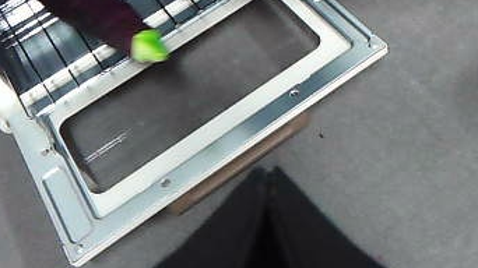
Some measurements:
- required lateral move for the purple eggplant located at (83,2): Left
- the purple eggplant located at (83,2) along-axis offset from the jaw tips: 41.3 cm
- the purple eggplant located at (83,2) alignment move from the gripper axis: Left: 15.6 cm; down: 6.9 cm
